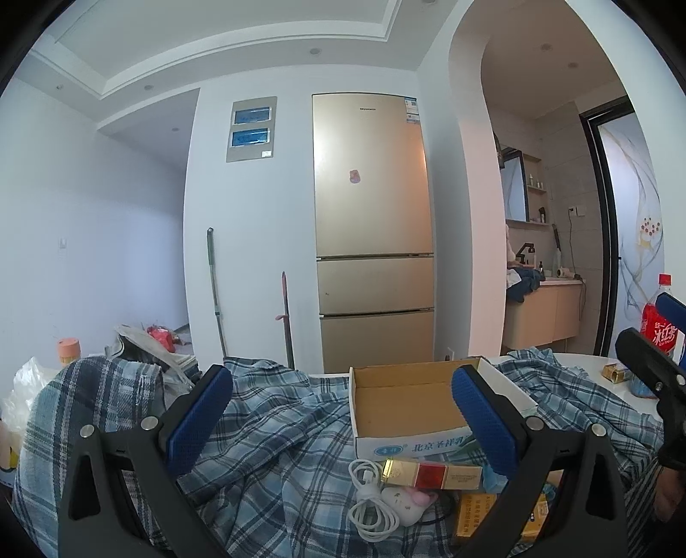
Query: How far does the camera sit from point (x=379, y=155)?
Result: 106.9 centimetres
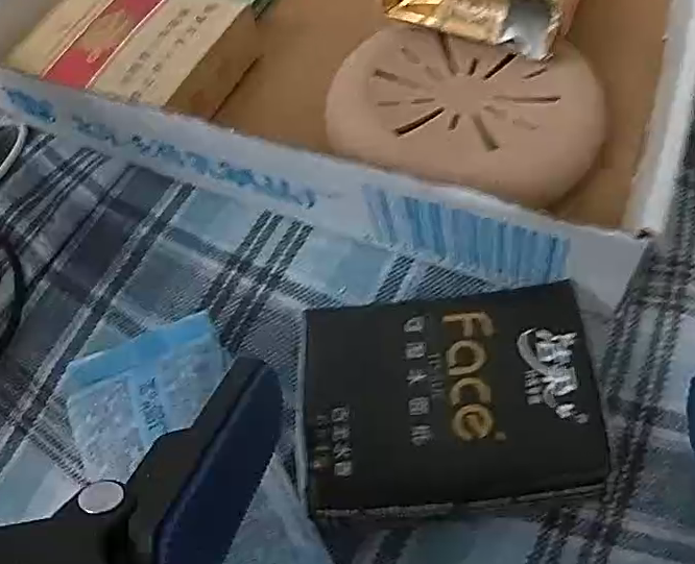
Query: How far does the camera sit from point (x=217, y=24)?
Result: 19.4 centimetres
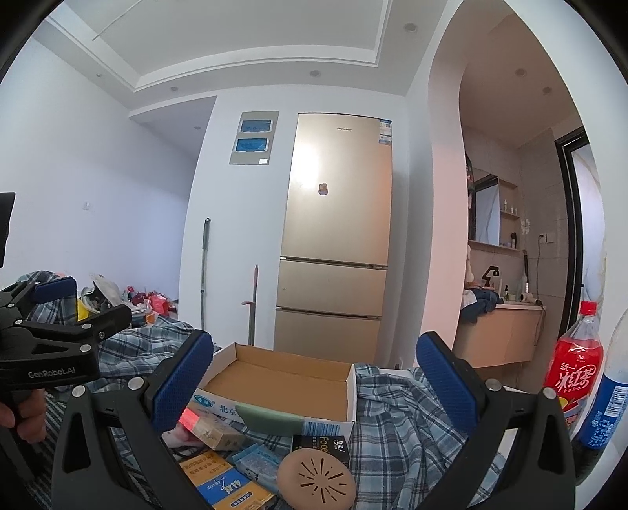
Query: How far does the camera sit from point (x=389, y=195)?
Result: 113.2 centimetres
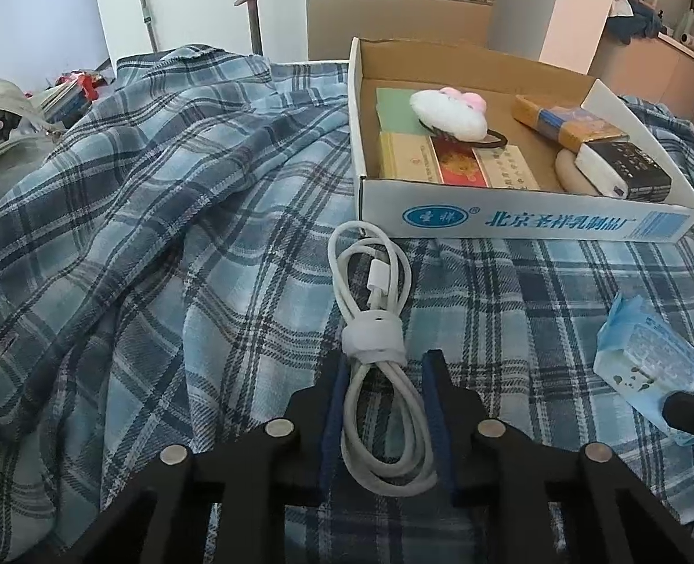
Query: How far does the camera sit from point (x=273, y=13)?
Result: 109.7 centimetres
